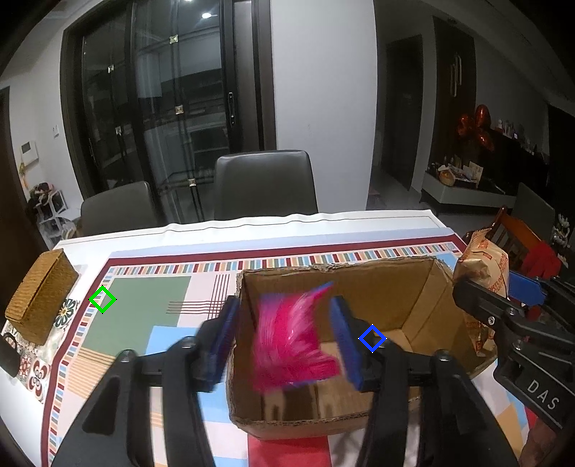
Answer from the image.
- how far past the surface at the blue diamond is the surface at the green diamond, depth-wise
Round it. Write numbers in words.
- Twenty-eight centimetres
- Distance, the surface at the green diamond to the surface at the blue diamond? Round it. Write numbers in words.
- Fifty-three centimetres
